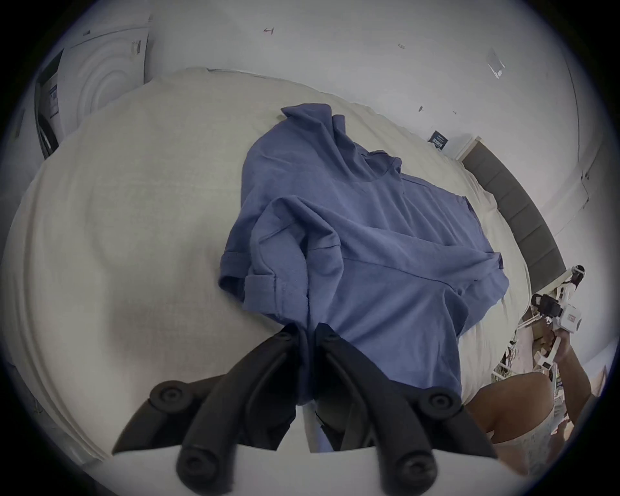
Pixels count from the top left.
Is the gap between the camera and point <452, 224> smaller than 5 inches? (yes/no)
no

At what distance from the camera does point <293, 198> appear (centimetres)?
roughly 15.5 centimetres

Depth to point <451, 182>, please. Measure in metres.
roughly 0.506 metres

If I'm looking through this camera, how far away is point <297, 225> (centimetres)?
roughly 15.6 centimetres

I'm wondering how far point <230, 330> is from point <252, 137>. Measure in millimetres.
roughly 238 millimetres

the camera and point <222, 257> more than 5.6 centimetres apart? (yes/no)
yes

